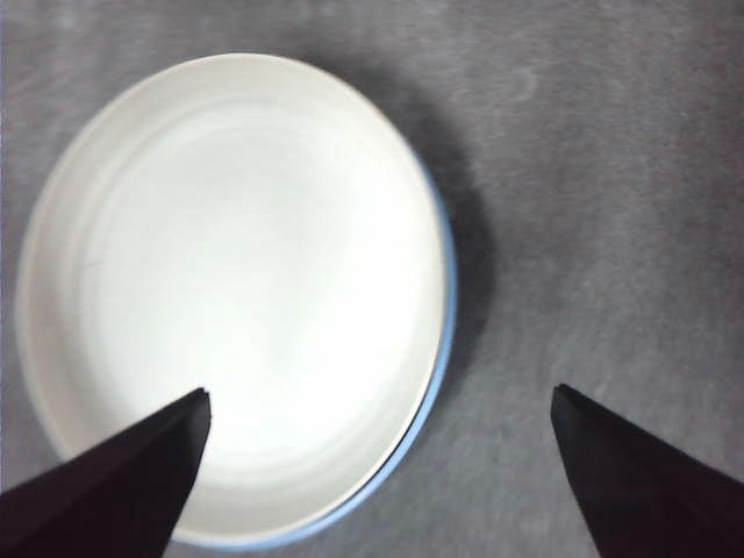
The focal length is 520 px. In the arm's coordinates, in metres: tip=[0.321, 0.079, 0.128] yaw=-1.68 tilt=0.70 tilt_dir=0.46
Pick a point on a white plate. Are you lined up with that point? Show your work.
White plate: at (234, 290)
Spot straight below the gripper: (482, 397)
Offset right in the picture ≈ -0.115 m
Offset up in the picture ≈ 0.049 m
Picture right, in the arm's axes = (cos(yaw), sin(yaw)) = (cos(-1.68), sin(-1.68)) = (-0.109, -0.994)
Picture up, in the arm's axes = (-sin(yaw), cos(yaw)) = (0.994, -0.109)
Move = offset right × picture right + offset up × picture up = -0.115 × (-0.109, -0.994) + 0.049 × (0.994, -0.109) = (0.061, 0.109) m
Goal = tip + move = (0.321, 0.079) + (0.061, 0.109) = (0.382, 0.188) m
Distance to move = √(0.061² + 0.109²) = 0.125 m
Lined up (within 0.02 m)? 0.125 ≥ 0.02, so no
